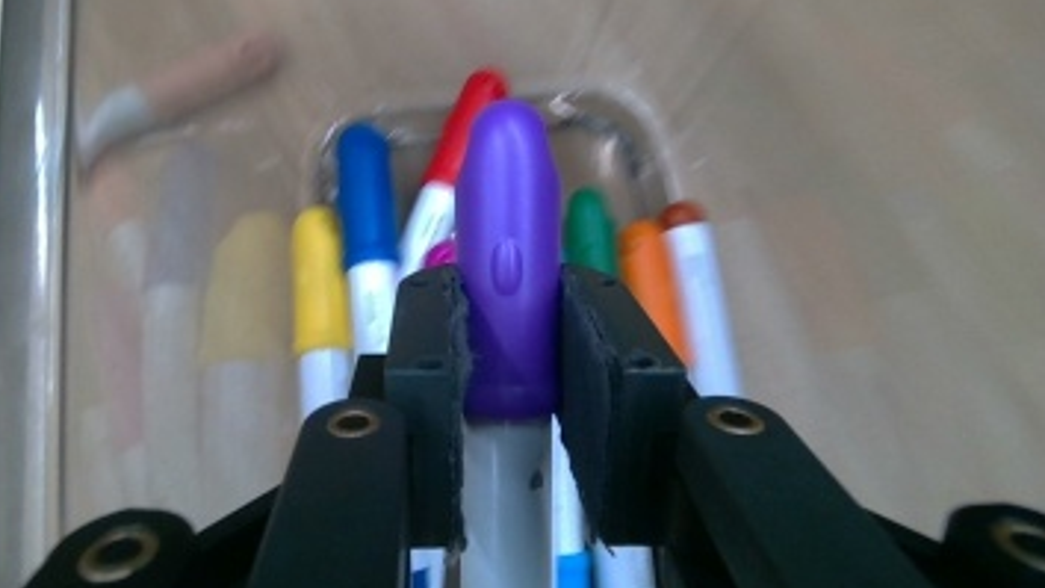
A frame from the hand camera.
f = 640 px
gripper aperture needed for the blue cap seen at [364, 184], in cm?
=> 1.6 centimetres.
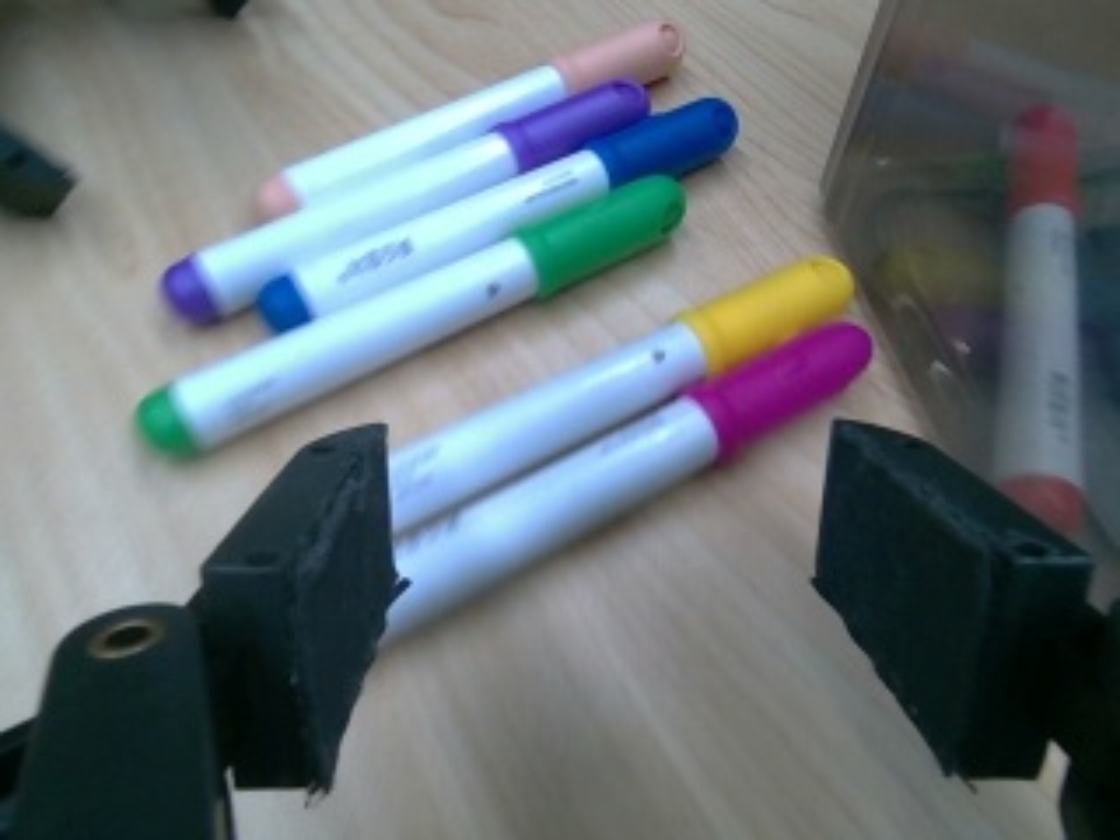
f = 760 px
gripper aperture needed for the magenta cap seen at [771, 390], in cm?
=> 1.4 centimetres.
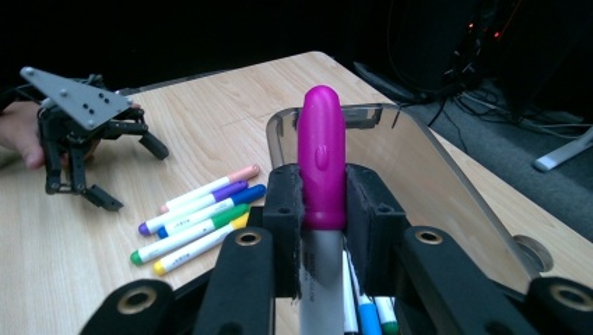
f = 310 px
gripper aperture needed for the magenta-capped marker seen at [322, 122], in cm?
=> 1.7 centimetres.
